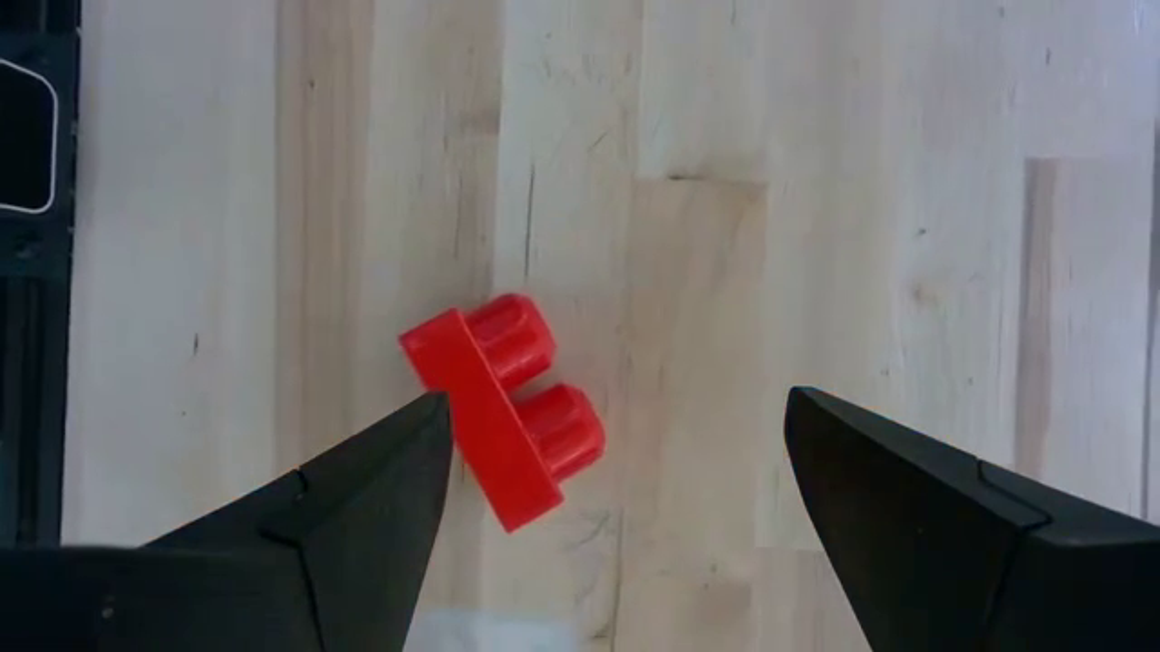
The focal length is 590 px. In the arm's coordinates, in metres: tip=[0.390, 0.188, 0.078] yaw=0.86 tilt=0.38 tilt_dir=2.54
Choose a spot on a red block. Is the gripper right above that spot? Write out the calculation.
Red block: at (530, 441)
Spot straight below the gripper: (620, 383)
Error right in the image ≈ -0.026 m
Error up in the image ≈ -0.013 m
Image right, in the arm's axes = (cos(yaw), sin(yaw)) = (cos(0.86), sin(0.86)) = (0.652, 0.758)
Image up, in the arm's axes = (-sin(yaw), cos(yaw)) = (-0.758, 0.652)
Move = error right × image right + error up × image up = -0.026 × (0.652, 0.758) + (-0.013) × (-0.758, 0.652) = (-0.007, -0.028) m
New position = tip + move = (0.390, 0.188) + (-0.007, -0.028) = (0.383, 0.160) m
Distance to move = √((-0.007)² + (-0.028)²) = 0.029 m
Lined up (within 0.02 m)? 0.029 ≥ 0.02, so no
